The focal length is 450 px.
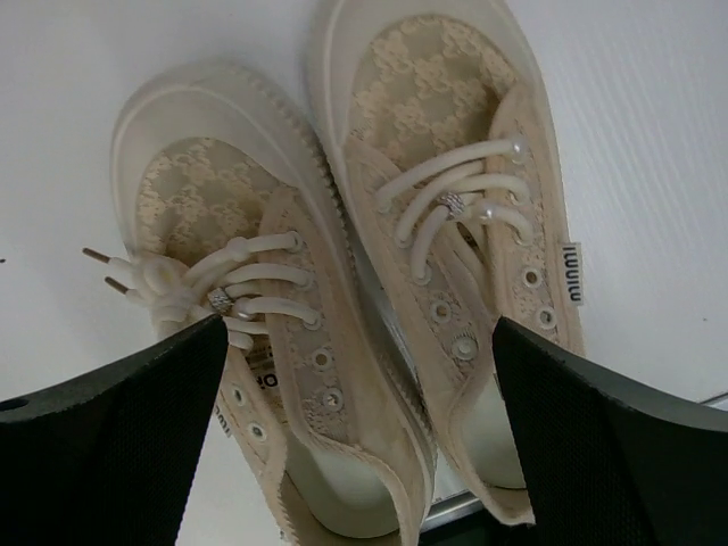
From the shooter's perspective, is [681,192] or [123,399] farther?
[681,192]

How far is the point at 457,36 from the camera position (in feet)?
0.518

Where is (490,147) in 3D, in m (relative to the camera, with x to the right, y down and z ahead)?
(0.043, -0.043, 0.154)

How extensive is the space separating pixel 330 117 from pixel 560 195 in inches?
3.68

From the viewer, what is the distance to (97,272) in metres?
0.239

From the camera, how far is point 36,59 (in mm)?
214

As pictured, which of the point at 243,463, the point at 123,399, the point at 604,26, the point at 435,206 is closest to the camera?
the point at 123,399

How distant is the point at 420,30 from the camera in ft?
0.515

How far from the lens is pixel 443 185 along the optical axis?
0.155m

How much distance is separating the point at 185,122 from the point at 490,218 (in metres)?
0.119

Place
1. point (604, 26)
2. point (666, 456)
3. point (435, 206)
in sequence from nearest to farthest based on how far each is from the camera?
point (666, 456) → point (435, 206) → point (604, 26)

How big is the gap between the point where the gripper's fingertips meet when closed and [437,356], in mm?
33

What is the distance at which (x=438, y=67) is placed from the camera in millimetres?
163

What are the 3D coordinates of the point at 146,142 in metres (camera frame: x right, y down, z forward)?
(-0.085, -0.050, 0.170)

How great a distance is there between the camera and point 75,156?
8.85 inches

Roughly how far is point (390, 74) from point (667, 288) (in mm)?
182

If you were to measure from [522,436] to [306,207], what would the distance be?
114mm

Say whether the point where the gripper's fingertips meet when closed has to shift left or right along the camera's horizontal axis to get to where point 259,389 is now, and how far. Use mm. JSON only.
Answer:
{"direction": "left", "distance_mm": 37}

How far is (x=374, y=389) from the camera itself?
18.4 cm

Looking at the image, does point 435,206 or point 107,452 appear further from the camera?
point 435,206

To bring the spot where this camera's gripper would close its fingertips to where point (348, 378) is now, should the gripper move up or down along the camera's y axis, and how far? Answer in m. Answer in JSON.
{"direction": "down", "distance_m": 0.023}

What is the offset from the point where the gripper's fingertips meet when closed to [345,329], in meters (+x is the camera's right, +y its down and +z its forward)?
(-0.006, 0.005, 0.032)

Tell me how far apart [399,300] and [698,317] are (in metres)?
0.180

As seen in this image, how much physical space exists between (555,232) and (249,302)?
0.383ft

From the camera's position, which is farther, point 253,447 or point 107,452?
point 253,447

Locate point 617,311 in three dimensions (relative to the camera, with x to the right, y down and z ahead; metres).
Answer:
(0.133, 0.020, 0.234)

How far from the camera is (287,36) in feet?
0.680
